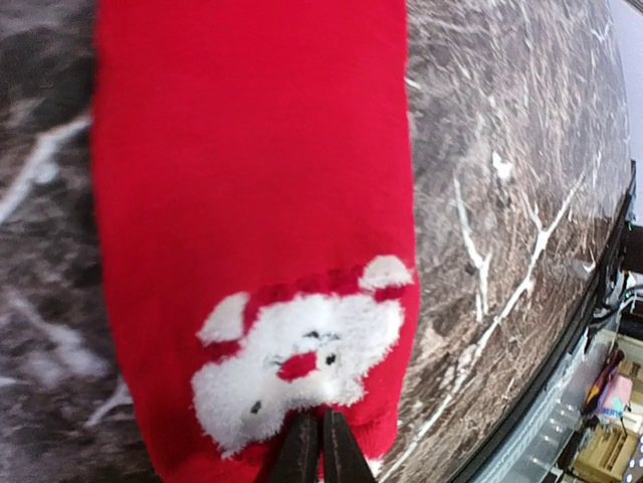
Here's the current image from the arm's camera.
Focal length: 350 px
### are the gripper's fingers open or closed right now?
they look closed, or very nearly so, at the bottom of the view.

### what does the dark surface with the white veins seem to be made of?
marble, or something made to look like it

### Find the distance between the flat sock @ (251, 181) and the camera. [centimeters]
~6.8 cm

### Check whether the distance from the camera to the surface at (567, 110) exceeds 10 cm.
Yes

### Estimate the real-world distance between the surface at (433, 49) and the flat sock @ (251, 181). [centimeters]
~8.0 cm

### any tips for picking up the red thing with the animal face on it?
it's soft and lying flat, so pinch a bit of the fabric and lift it gently.

